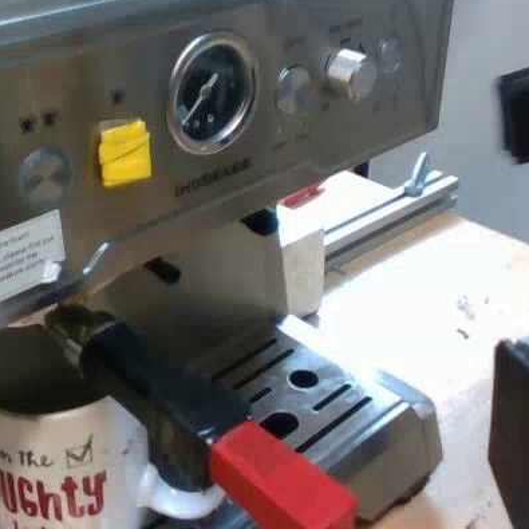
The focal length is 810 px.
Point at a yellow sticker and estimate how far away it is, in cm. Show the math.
Pixel: (123, 153)
Endpoints: (121, 124), (130, 181)
Size in pixels = √((130 − 121)² + (181 − 124)²) = 58 px
True size ≈ 2.0 cm
Depth = focal length × true size ÷ size in pixels = 810 × 2.0 ÷ 58 = 27.9 cm
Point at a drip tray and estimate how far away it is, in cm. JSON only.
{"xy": [351, 402], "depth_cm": 47.9}
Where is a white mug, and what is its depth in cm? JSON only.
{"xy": [36, 464], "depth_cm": 35.0}
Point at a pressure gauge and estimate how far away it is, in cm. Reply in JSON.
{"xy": [213, 91], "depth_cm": 29.8}
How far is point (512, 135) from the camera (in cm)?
24.0
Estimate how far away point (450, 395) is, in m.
0.57
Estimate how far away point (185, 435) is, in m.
0.27
